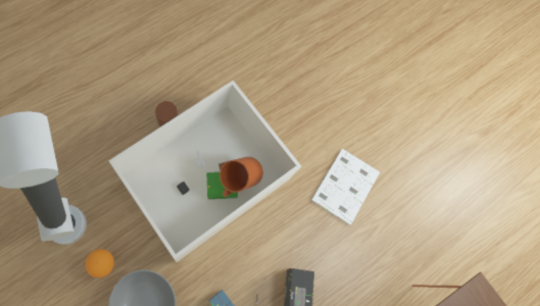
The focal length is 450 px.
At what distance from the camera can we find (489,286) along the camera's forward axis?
1.038 metres

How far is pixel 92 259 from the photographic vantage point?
113.8 centimetres

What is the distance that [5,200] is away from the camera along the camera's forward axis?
3.928 ft

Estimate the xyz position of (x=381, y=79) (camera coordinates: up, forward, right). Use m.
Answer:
(0.244, 1.500, 0.356)

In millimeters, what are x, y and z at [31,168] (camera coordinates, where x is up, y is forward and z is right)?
(-22, 574, -324)

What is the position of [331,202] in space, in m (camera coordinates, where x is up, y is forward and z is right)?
(-0.141, 1.348, 0.174)

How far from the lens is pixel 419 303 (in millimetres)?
1323

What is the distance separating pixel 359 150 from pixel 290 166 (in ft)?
0.937

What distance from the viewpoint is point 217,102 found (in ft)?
4.192

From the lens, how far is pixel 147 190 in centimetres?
127.2

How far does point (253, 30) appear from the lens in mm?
1475

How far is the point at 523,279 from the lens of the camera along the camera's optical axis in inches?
54.81

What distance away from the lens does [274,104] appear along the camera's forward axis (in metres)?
1.413
